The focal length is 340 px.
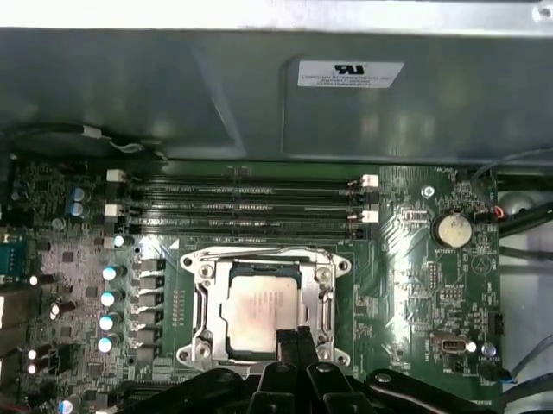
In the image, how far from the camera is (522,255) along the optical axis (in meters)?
0.222

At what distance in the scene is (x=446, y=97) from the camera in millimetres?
117

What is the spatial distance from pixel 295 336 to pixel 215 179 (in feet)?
0.353

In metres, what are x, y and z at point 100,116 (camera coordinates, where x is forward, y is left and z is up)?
(0.150, 0.077, 0.042)

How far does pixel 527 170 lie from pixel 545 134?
79mm

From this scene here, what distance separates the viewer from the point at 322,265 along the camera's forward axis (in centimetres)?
20.3

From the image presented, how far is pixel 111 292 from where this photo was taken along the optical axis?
0.655 ft

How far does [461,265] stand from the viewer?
0.681ft

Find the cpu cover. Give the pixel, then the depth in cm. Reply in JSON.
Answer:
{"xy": [326, 294], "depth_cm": 20.0}

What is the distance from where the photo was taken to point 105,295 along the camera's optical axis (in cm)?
19.8

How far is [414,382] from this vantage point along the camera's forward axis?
10.6cm

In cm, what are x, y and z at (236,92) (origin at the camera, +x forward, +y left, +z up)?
(11.9, 1.3, 4.1)

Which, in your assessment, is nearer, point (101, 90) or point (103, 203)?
point (101, 90)

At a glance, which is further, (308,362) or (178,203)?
(178,203)

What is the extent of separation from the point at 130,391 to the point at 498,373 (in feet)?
0.688

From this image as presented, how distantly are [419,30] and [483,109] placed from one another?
0.262ft

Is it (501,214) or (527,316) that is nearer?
(501,214)

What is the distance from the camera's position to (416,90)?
111 millimetres
